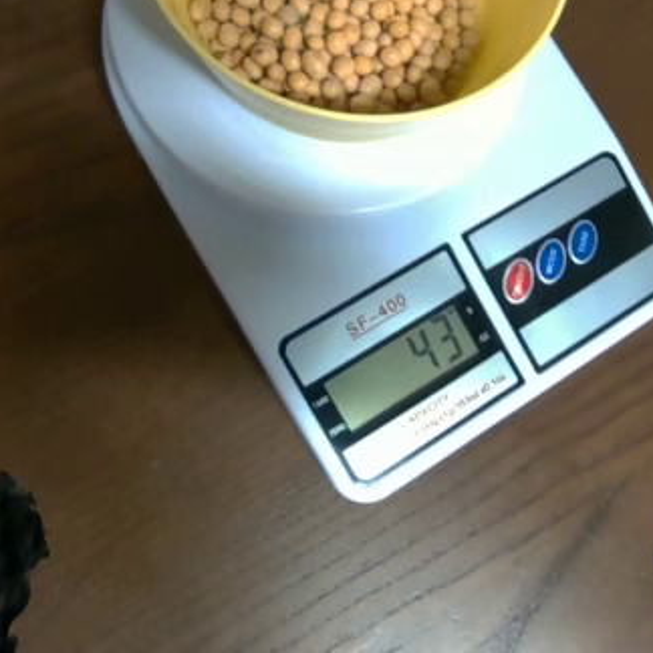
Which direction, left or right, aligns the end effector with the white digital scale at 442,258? Right
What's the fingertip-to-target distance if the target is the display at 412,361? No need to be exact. 13 cm
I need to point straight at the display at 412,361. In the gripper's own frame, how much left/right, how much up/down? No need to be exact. Right: 2 cm and down: 5 cm
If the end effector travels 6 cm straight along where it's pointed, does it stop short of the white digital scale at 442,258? Yes
